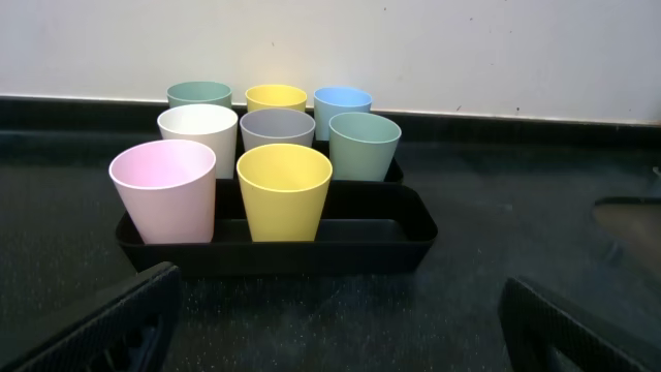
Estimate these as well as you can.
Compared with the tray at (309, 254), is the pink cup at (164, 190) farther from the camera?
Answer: no
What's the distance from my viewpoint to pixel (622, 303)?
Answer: 29.0 cm
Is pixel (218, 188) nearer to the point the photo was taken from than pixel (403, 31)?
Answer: yes
